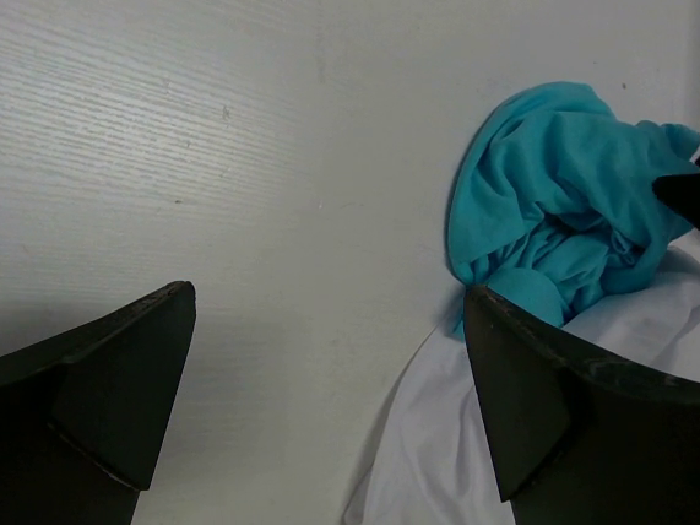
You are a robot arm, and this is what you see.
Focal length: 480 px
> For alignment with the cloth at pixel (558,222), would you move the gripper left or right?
That's right.
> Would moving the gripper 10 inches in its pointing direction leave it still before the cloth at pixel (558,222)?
No.
